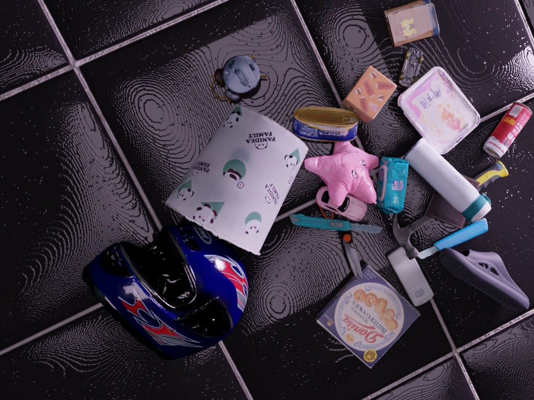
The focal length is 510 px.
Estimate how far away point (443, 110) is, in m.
1.18
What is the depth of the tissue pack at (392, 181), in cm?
118.6
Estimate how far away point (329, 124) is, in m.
1.14
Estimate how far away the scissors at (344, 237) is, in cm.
120.0
